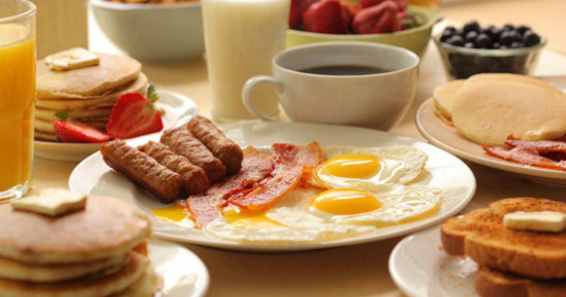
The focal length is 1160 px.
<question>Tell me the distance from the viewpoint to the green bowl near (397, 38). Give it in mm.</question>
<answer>1032 mm.</answer>
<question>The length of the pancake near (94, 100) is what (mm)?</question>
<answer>I'd say 86 mm.</answer>
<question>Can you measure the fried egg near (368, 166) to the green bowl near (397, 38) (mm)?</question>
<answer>Roughly 252 mm in a straight line.</answer>
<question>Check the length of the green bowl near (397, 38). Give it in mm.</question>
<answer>About 131 mm, I think.</answer>
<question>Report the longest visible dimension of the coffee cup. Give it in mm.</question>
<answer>About 134 mm, I think.</answer>
